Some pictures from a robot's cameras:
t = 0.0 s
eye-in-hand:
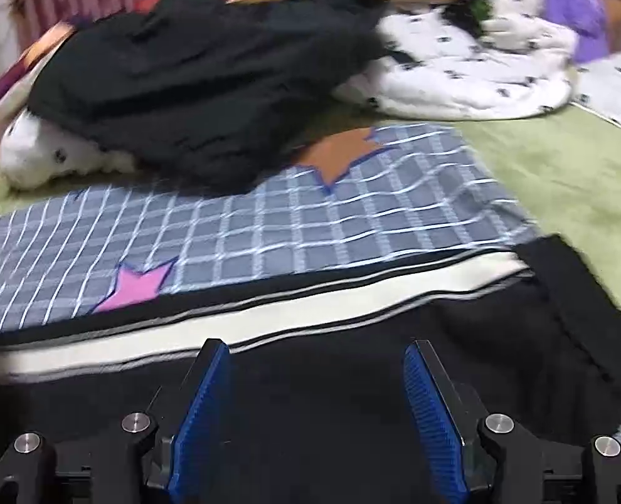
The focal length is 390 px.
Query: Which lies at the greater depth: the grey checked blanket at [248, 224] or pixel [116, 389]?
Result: the grey checked blanket at [248, 224]
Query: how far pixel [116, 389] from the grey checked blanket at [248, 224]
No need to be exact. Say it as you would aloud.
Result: nine inches
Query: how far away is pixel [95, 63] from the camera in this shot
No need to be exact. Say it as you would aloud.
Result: twenty inches
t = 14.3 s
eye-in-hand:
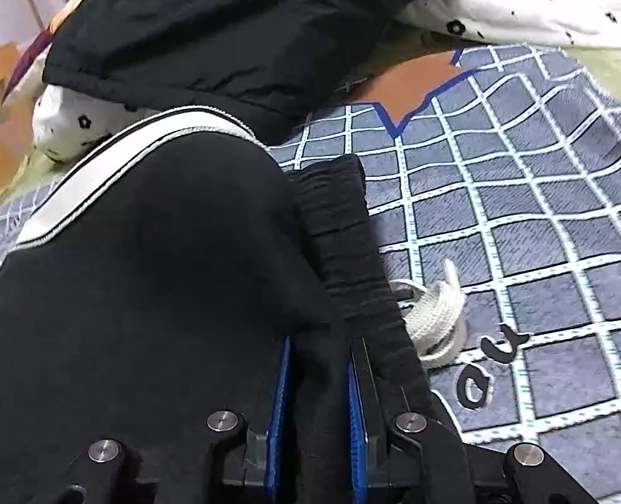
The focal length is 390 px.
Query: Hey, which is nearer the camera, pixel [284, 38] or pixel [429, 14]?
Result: pixel [284, 38]
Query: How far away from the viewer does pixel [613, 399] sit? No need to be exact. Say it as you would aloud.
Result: four inches
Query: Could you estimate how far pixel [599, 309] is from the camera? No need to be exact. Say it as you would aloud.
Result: six inches
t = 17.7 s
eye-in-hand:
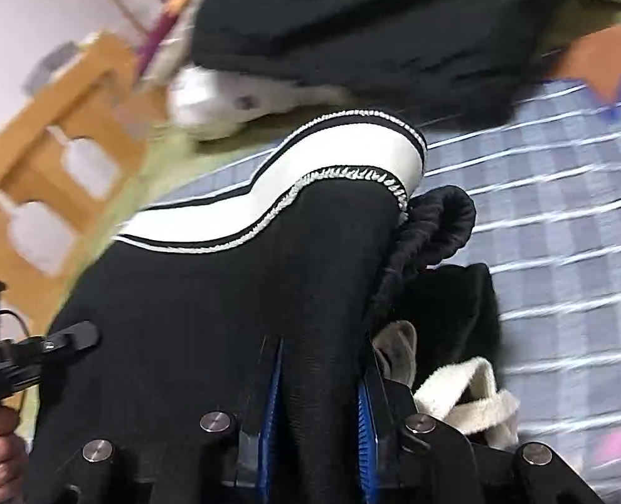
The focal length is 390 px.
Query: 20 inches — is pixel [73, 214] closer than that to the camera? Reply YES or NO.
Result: NO
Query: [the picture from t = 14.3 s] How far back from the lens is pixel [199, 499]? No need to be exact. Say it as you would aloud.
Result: two inches
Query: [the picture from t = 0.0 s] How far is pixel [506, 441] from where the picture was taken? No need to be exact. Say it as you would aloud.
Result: three inches
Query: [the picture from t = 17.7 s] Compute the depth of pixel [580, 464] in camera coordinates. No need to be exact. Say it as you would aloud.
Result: six inches
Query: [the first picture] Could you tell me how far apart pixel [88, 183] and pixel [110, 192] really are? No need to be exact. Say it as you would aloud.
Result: five inches
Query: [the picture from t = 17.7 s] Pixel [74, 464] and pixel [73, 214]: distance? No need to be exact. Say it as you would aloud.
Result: thirty-eight inches
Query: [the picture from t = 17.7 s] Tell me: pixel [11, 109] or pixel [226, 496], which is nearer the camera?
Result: pixel [226, 496]
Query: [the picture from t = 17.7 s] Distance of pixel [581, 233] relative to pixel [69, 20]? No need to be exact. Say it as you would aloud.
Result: eighty-six inches
